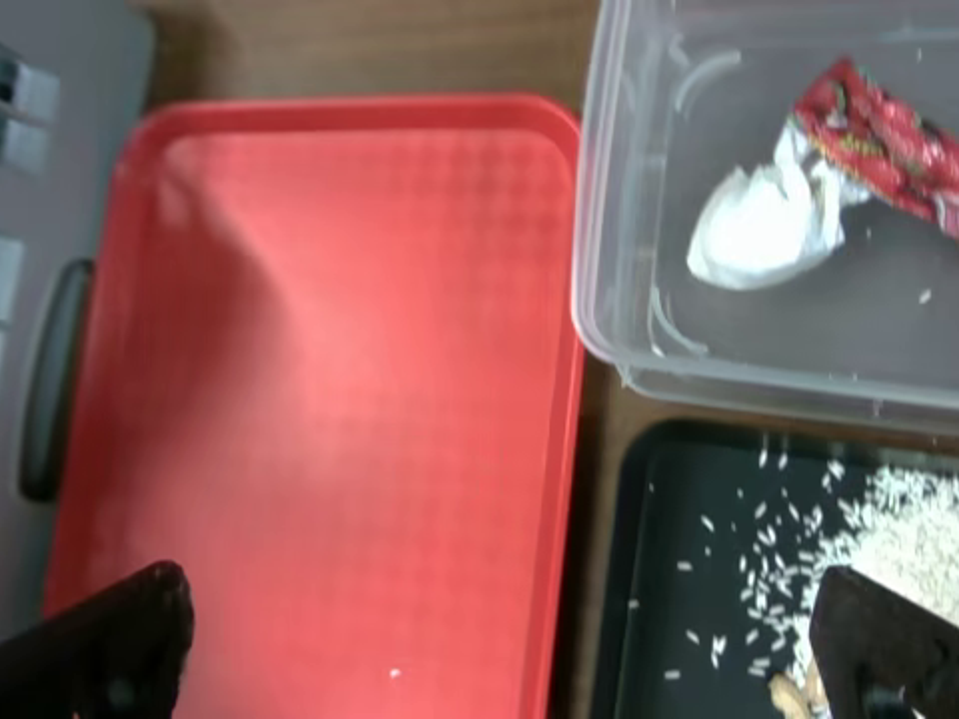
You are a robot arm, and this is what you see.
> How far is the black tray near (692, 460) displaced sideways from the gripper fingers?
right: 8.7 cm
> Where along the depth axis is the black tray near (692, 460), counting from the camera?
30.0 cm
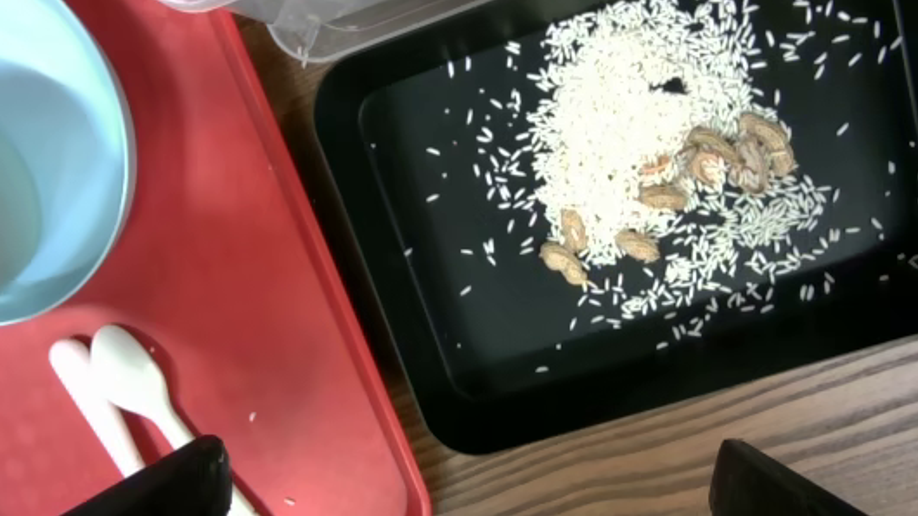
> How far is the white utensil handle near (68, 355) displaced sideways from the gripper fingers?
left: 21.5 cm
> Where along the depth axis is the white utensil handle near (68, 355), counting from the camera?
29.7 cm
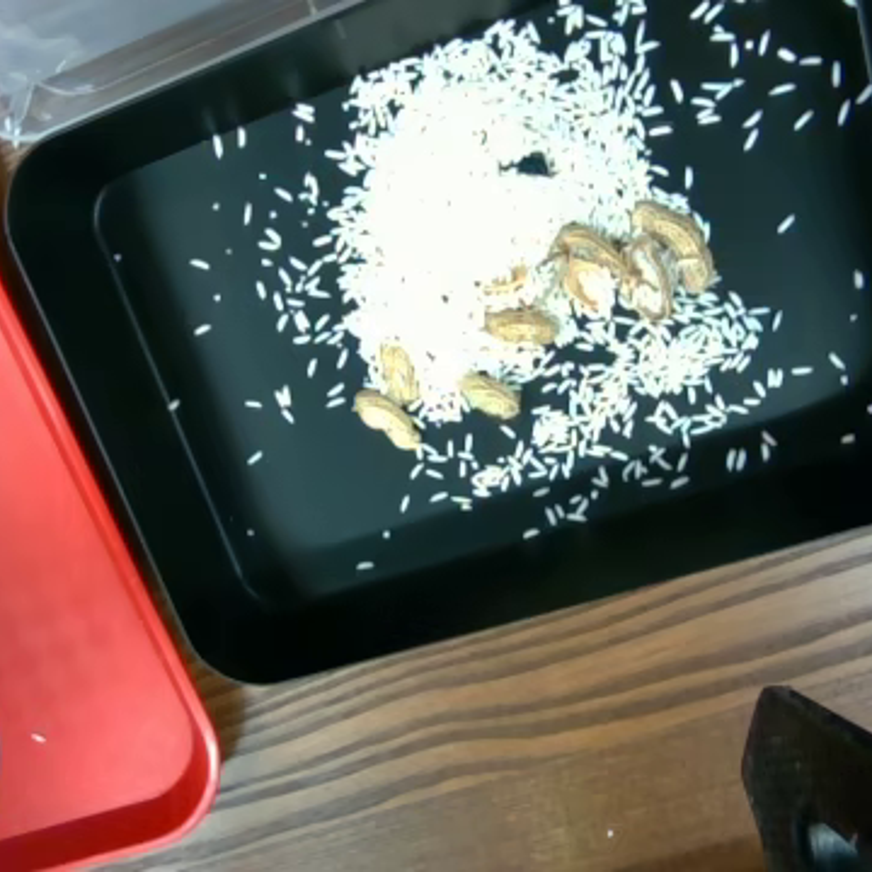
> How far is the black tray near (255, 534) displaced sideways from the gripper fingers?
left: 4.3 cm
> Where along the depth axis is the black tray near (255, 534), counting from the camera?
29.2 cm
